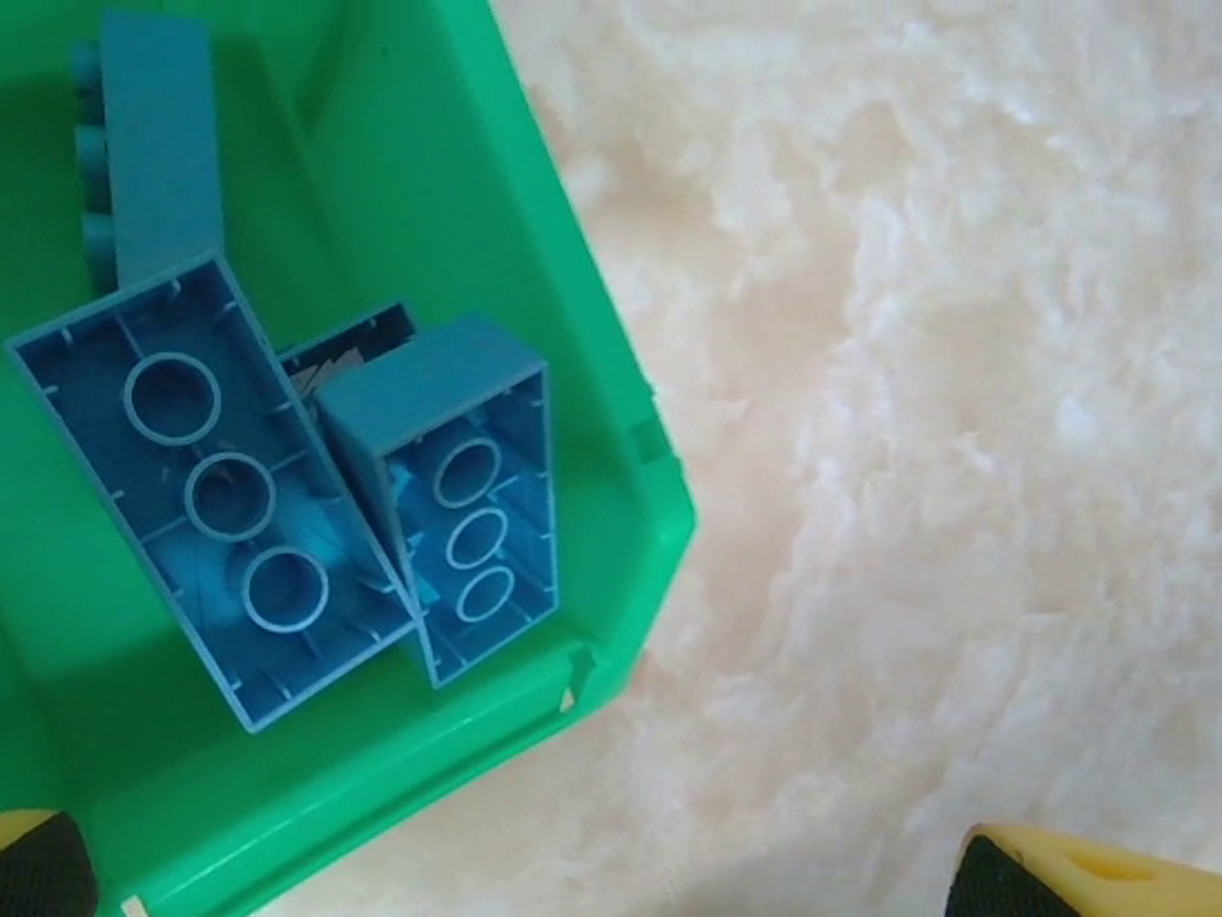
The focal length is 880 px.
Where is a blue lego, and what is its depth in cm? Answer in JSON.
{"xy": [159, 380], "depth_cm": 12.5}
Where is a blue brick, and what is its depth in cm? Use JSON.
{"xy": [146, 139], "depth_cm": 15.5}
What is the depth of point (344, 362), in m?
0.163
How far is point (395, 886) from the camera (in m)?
0.210
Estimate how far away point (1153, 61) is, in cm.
32.7
